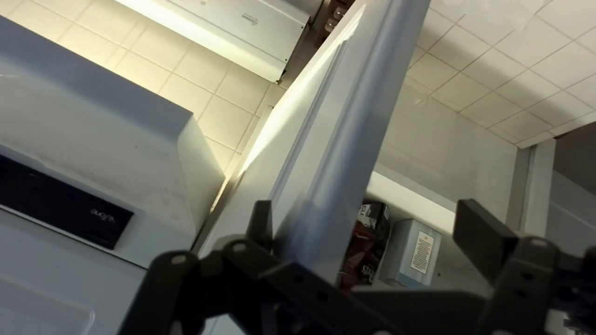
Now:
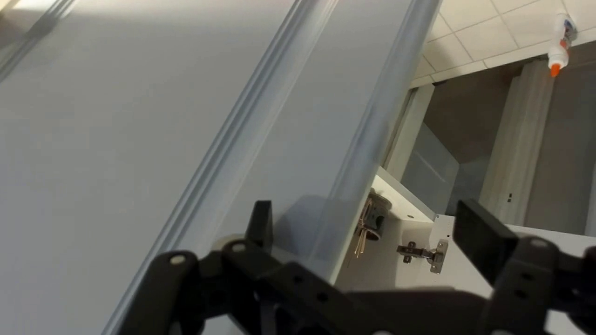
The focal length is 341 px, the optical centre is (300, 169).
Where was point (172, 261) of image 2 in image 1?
on the gripper
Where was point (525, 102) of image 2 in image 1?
out of view
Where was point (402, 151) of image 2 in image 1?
[538, 212]
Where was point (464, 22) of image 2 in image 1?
[573, 78]
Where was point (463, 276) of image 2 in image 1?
out of view
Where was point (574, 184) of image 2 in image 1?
out of view
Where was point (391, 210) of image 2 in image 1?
hidden
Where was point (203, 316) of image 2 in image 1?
on the gripper
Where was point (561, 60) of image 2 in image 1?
out of view
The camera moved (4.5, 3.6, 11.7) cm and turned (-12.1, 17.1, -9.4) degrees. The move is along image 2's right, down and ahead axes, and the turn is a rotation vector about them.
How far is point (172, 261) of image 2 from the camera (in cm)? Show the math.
In image 1: it moves with the camera, so can't triangulate
Estimated depth: about 10.5 cm
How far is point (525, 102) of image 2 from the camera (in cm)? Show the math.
In image 1: out of view, so can't triangulate
Estimated depth: about 171.9 cm
